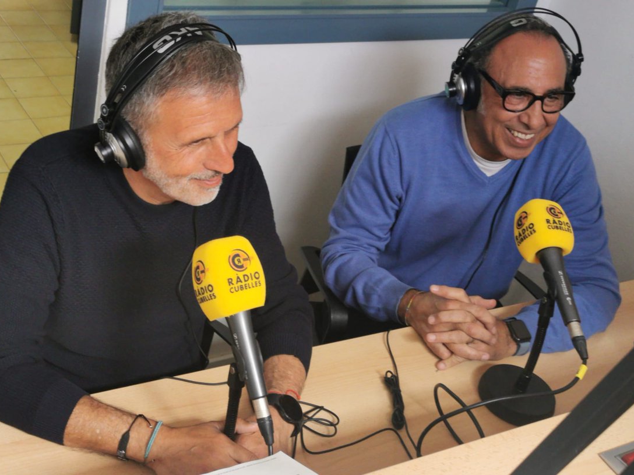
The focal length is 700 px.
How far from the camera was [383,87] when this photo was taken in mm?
2368

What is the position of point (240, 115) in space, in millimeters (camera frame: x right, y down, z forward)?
(-142, -226, 1297)

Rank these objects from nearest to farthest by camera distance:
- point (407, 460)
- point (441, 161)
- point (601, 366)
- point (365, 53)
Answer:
point (407, 460)
point (601, 366)
point (441, 161)
point (365, 53)

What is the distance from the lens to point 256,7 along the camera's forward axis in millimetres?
2047

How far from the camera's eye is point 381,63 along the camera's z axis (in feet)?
7.63

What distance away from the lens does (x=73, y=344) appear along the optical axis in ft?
4.63

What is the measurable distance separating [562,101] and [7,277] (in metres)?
1.29

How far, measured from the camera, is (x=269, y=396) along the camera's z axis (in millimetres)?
1219

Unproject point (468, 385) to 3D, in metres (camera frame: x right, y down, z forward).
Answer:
(0.30, 0.30, 1.40)

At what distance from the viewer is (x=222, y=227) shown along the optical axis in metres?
1.47

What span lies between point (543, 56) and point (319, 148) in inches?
35.6

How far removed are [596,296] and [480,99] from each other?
1.79 ft

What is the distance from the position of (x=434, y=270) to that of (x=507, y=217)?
0.24 m

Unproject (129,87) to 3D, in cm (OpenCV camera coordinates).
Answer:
(-31, -25, 117)

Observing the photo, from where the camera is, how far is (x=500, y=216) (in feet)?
6.08

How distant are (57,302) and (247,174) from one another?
0.47 metres

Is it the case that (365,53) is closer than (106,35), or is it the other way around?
(106,35)

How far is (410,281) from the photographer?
1.91m

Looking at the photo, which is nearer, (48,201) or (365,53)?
(48,201)

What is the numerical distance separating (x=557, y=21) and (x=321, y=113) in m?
0.98

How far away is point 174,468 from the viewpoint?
107cm

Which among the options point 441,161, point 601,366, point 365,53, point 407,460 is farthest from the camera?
point 365,53

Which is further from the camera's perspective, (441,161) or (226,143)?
(441,161)
